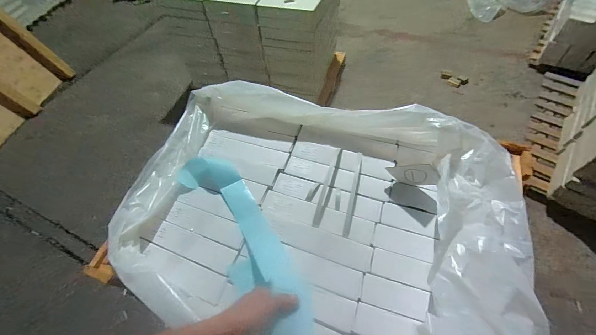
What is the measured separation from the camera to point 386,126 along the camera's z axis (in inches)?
32.89

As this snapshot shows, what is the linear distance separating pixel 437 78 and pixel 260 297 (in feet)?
7.657

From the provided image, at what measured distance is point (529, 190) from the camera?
1494 millimetres

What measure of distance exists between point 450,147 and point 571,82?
2.145 m

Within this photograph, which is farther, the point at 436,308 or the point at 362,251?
the point at 362,251

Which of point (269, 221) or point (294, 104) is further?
point (294, 104)

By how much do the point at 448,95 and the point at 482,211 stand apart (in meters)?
1.777

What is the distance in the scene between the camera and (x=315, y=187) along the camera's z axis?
77.9cm

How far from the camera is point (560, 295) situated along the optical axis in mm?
1296

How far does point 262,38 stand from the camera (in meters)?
1.633

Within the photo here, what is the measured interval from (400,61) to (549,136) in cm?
128.0

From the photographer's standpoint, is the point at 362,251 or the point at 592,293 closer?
the point at 362,251

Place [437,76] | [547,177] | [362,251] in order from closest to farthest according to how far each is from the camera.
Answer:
[362,251] → [547,177] → [437,76]

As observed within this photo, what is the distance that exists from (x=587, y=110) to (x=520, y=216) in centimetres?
145.5

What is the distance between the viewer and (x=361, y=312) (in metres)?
0.603

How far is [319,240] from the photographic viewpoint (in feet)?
2.289

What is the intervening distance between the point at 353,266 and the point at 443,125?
1.490ft

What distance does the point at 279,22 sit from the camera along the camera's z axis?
5.057ft

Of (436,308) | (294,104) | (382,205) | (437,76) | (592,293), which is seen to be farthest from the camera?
(437,76)

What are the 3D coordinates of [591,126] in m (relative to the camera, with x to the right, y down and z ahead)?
(1.549, -0.217, 1.402)

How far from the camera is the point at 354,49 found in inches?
98.48

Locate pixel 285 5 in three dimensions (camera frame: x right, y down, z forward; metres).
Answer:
(-0.070, -0.893, 1.465)

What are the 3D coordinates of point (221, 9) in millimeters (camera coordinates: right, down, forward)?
(-455, -937, 1572)
